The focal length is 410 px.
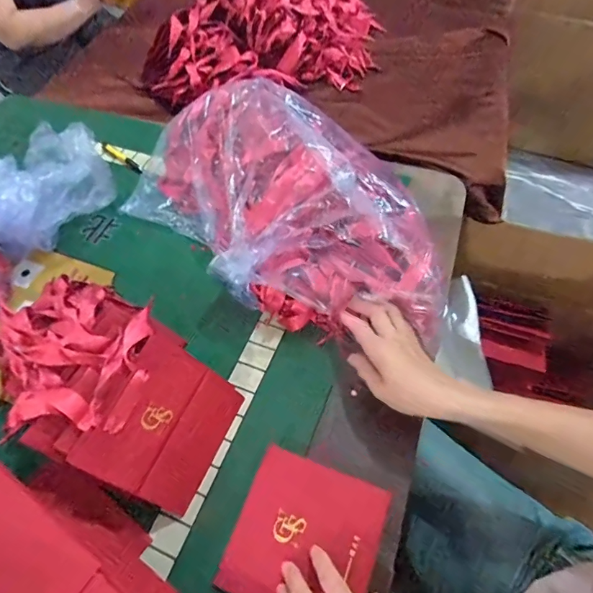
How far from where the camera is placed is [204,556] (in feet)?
1.388

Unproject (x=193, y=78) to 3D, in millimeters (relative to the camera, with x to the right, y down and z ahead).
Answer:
(-186, -395, 750)

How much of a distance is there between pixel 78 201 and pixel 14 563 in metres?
0.471

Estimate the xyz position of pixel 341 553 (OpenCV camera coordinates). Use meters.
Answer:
(0.044, 0.254, 0.408)

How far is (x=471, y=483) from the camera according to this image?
51.7 centimetres

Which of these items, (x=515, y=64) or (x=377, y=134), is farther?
(x=515, y=64)

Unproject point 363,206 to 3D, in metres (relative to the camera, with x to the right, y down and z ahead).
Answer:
(0.084, -0.113, 0.519)

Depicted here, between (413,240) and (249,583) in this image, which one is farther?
(413,240)

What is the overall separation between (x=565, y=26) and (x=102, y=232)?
3.915 ft

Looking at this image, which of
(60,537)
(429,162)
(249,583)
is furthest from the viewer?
(429,162)

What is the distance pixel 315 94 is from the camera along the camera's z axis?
0.796 metres

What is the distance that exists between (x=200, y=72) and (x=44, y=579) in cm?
79.1

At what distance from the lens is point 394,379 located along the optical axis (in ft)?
1.387

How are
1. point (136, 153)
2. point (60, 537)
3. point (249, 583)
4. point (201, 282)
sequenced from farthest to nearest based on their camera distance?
point (136, 153)
point (201, 282)
point (249, 583)
point (60, 537)

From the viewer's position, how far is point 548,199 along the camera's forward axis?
1258 mm

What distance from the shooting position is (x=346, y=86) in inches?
32.49

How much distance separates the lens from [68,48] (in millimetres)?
1074

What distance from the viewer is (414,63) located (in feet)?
2.739

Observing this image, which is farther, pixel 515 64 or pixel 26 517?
pixel 515 64

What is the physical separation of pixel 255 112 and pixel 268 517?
0.492m

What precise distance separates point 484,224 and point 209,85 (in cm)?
58.1

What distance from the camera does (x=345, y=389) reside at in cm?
49.4

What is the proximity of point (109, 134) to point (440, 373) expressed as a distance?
0.731 metres
